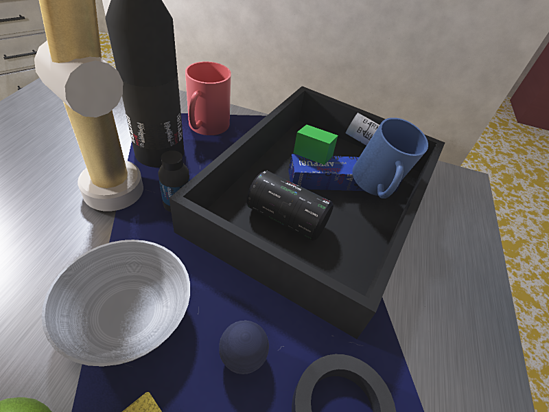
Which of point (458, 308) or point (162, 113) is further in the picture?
point (162, 113)

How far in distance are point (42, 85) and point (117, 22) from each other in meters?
0.422

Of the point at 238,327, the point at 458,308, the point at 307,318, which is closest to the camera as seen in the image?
the point at 238,327

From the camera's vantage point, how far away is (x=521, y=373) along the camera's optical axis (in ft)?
1.485

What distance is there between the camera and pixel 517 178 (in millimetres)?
2159

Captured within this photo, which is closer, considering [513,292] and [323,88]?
[323,88]

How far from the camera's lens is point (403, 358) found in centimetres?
44.7

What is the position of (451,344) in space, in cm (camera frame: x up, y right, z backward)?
(-18.2, 23.4, -46.8)

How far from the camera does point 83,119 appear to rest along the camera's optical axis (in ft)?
1.464

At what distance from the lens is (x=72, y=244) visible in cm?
50.2

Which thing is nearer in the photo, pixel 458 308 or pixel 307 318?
pixel 307 318

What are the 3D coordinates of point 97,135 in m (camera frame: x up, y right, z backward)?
(0.093, -0.234, -0.467)

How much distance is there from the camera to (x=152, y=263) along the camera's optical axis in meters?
0.468

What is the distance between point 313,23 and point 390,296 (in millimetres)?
617

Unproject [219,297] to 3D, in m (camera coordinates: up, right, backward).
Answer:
(-0.122, -0.074, -0.473)

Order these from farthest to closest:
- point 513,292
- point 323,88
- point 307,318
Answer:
point 513,292 → point 323,88 → point 307,318

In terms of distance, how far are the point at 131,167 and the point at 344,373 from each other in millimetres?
433

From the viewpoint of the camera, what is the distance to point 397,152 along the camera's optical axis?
50.8cm

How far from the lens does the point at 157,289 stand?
463 millimetres

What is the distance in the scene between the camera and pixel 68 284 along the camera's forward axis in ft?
1.394

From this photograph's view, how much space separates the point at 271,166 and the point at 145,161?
224mm

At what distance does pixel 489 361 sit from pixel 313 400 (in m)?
0.242

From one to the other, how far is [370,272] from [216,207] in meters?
0.259
